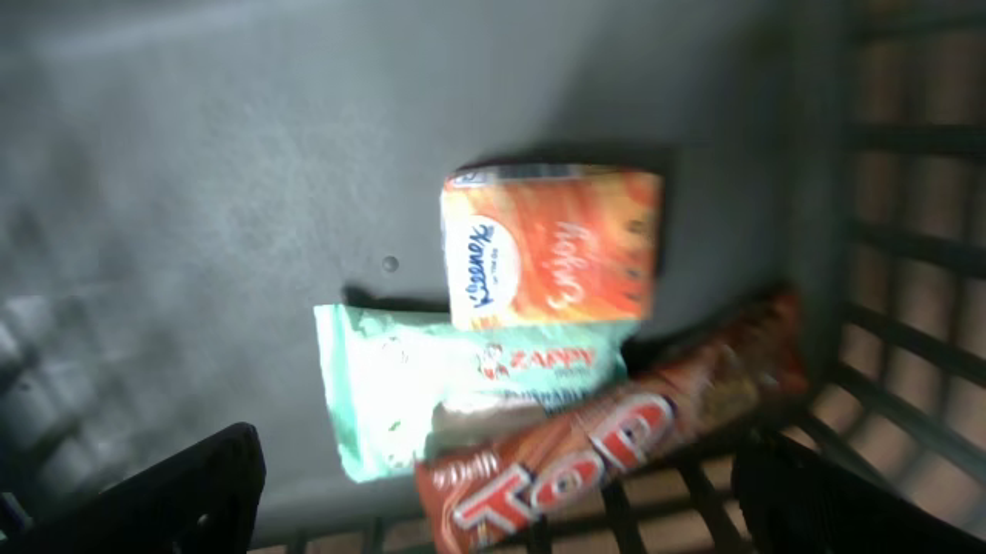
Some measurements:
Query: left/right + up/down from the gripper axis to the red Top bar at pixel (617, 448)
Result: The alignment correction needed for the red Top bar at pixel (617, 448) in gripper coordinates is 46 millimeters to the right and 68 millimeters down.
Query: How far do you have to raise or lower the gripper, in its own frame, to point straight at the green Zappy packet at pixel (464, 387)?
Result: The up/down offset of the green Zappy packet at pixel (464, 387) from the tool axis, in the gripper frame, is 51 millimeters down.
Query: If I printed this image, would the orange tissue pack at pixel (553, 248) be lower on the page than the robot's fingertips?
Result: No.
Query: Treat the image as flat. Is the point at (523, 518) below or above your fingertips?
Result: In the image, the point at (523, 518) is below the fingertips.
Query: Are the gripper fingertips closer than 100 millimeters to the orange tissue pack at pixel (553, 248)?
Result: yes
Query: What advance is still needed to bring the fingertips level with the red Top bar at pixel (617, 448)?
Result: Projected onto the approach axis, the distance from the fingertips to the red Top bar at pixel (617, 448) comes to 70 millimeters.
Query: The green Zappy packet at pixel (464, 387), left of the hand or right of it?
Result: To reach the green Zappy packet at pixel (464, 387), the hand has to go left.
